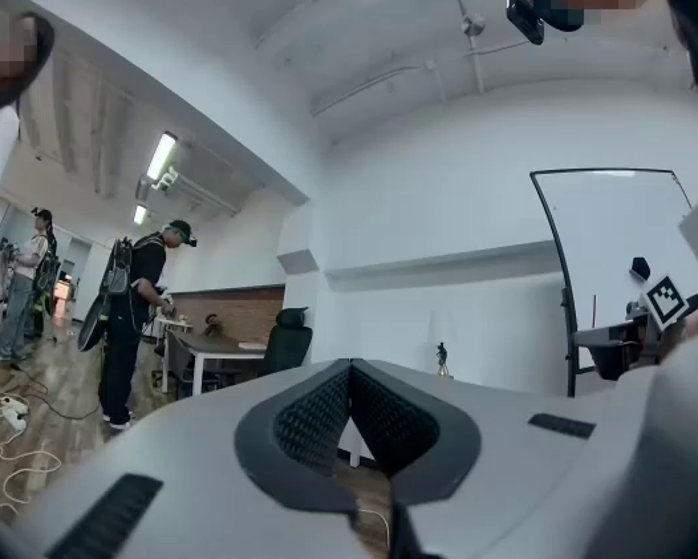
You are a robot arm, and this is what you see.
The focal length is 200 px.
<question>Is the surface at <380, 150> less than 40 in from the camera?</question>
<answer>No</answer>
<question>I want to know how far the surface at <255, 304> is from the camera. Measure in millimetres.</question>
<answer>2390 mm</answer>
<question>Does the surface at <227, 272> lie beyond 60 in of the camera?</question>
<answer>Yes</answer>
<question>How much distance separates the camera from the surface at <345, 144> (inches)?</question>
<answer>78.2 in</answer>
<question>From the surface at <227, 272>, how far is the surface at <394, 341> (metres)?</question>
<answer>2.599 m</answer>
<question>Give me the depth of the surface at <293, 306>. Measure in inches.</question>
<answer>67.4 in</answer>
